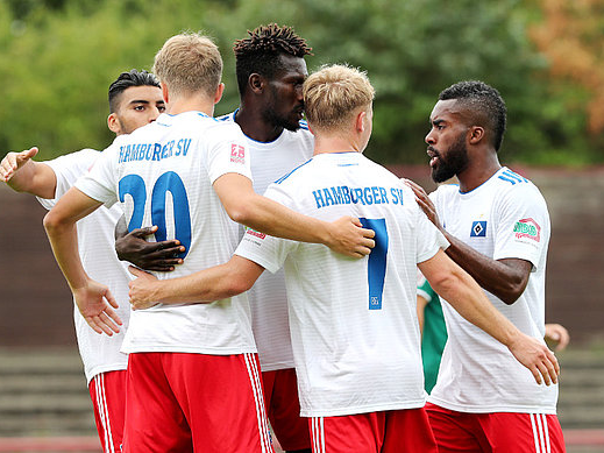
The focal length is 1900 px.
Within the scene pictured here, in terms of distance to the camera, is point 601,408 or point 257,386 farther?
point 601,408

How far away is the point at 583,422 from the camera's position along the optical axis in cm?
2846

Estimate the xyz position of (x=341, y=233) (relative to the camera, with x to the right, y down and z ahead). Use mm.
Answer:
(159, 28, 7625)

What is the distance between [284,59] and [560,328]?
2665mm

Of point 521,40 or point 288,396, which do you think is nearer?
point 288,396

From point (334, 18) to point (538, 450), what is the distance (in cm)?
3328

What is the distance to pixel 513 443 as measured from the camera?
892 cm

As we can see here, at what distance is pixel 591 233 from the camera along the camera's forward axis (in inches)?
1251

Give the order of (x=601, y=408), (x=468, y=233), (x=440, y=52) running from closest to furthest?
(x=468, y=233) < (x=601, y=408) < (x=440, y=52)

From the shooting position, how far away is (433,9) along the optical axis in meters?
41.9

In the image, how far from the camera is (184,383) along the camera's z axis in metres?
7.97

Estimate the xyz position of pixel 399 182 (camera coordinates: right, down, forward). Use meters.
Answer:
(0.42, -0.19, 8.12)

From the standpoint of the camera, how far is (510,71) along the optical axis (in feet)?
141

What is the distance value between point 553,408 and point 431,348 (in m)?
3.86

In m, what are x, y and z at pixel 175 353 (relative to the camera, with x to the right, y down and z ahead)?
(-0.53, 0.53, 7.98)

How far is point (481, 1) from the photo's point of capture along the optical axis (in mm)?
42477

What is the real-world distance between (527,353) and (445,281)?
49cm

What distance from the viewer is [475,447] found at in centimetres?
943

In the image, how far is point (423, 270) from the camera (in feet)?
27.0

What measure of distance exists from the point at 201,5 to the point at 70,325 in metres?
17.7

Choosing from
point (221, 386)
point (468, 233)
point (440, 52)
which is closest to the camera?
point (221, 386)

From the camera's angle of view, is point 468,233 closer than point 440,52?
Yes

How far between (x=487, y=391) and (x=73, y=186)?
2211 millimetres
